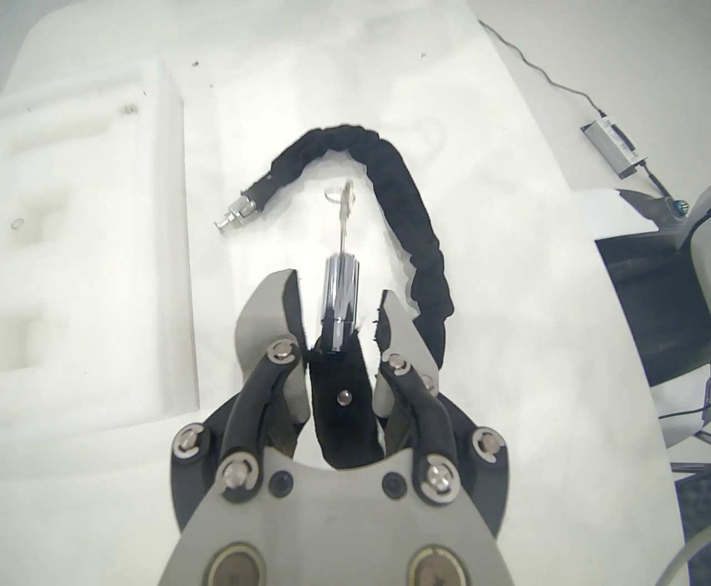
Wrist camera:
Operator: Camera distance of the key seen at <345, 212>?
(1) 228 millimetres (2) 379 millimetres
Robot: 1
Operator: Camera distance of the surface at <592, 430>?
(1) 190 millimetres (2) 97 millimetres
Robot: 1
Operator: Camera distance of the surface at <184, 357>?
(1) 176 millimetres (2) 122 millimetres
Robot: 1
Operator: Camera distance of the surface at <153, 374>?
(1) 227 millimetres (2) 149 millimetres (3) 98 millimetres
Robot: 2
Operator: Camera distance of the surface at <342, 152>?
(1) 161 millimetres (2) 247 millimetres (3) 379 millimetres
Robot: 2
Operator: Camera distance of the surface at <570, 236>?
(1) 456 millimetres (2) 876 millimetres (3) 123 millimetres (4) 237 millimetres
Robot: 4
